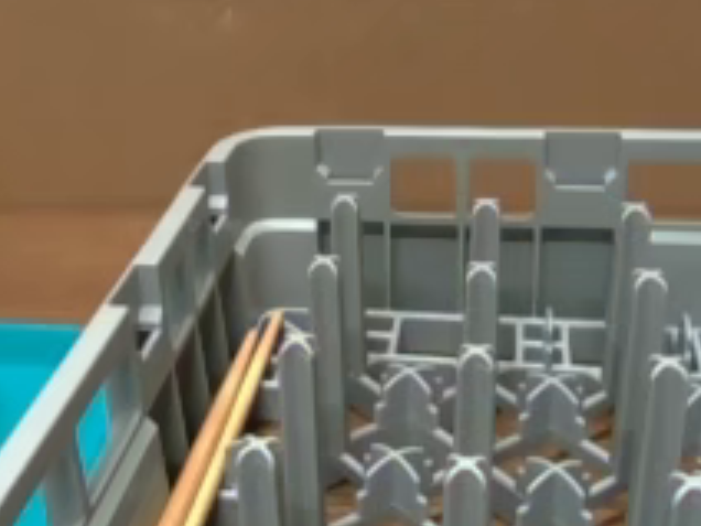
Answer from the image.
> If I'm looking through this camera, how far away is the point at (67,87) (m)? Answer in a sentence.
From the look of it, the point at (67,87) is 0.621 meters from the camera.
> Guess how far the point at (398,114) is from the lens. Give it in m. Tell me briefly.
The depth at the point at (398,114) is 0.607 meters.
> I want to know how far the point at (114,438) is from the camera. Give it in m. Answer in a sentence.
Relative to the camera, the point at (114,438) sits at a depth of 0.325 meters.
